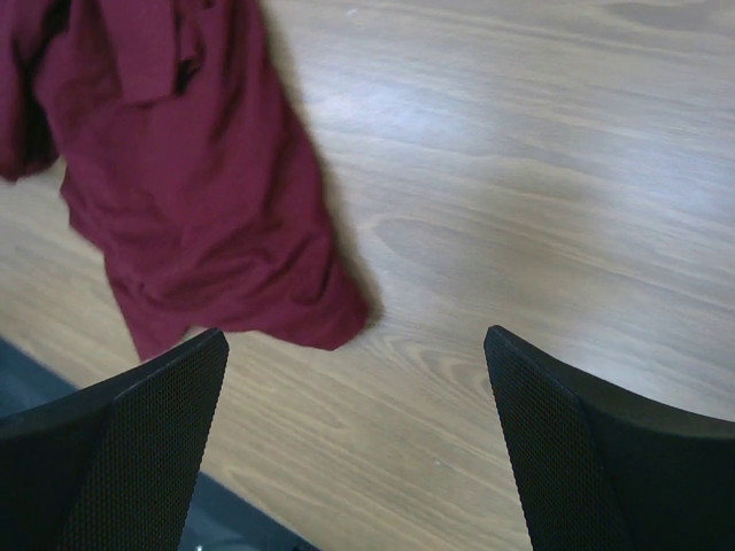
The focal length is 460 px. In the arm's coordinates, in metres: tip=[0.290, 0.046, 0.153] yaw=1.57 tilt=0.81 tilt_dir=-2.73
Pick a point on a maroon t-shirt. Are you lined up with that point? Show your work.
Maroon t-shirt: pixel (192, 180)
Where the gripper would land if it went straight down: (449, 279)
Gap right in the image: about -0.178 m
Gap up in the image: about 0.064 m
Image right, in the arm's axes = (cos(yaw), sin(yaw)) = (cos(1.57), sin(1.57)) = (0.001, 1.000)
Image up, in the arm's axes = (-sin(yaw), cos(yaw)) = (-1.000, 0.001)
Move = gap right * image right + gap up * image up = -0.178 * (0.001, 1.000) + 0.064 * (-1.000, 0.001) = (-0.064, -0.178) m
Target = tip + move = (0.290, 0.046) + (-0.064, -0.178) = (0.226, -0.132) m
Length of the move = sqrt((-0.064)^2 + (-0.178)^2) = 0.189 m
Lined up (within 0.02 m)? 0.189 >= 0.02, so no
